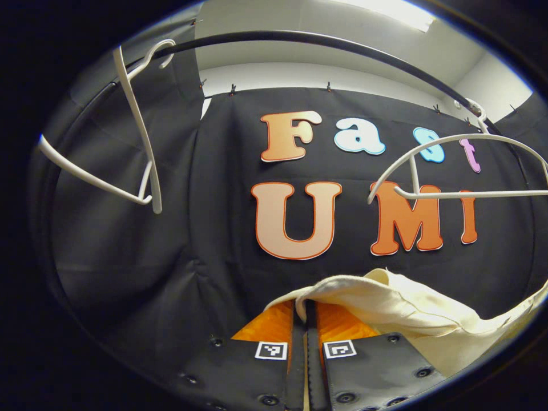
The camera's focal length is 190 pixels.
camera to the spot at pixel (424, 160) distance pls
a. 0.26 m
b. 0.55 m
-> b.
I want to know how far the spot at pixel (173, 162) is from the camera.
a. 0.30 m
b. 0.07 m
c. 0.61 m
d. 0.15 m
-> c.
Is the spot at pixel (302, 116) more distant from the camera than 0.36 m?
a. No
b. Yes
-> b.
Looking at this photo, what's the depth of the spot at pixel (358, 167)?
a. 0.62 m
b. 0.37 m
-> a.
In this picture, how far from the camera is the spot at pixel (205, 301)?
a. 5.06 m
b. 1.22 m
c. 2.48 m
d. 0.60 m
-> d.
